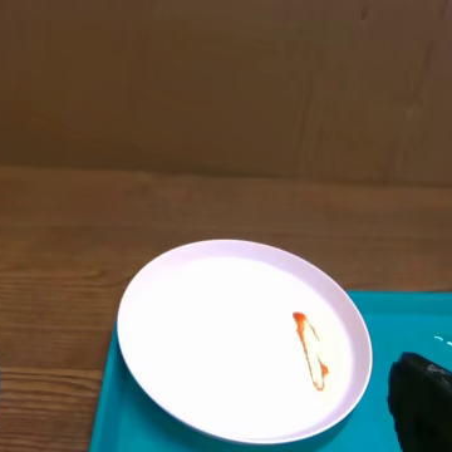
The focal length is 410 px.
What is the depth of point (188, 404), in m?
0.27
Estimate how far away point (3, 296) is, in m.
0.36
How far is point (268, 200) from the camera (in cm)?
55.2
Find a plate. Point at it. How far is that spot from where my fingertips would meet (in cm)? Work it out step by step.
Where the fingertips would meet: at (191, 371), depth: about 9.5 cm
Plate: at (244, 337), depth: about 31.9 cm
Ahead = object depth - fingertip depth = 31.9 - 9.5 = 22.4 cm
Right of the fingertips: about 3.9 cm
Down from the fingertips: about 5.2 cm
Distance = sqrt(ahead^2 + right^2 + down^2) = sqrt(22.4^2 + 3.9^2 + 5.2^2) = 23.3 cm
